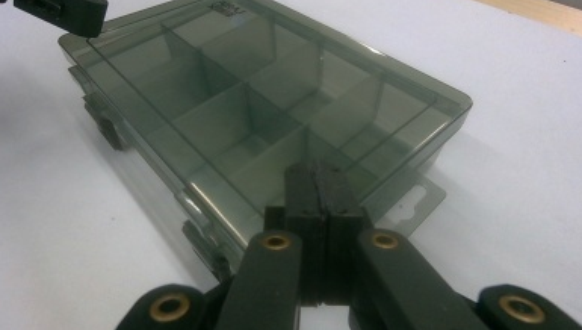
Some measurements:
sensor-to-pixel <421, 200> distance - 6 inches.
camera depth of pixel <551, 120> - 9 inches.
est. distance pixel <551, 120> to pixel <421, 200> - 6 inches.
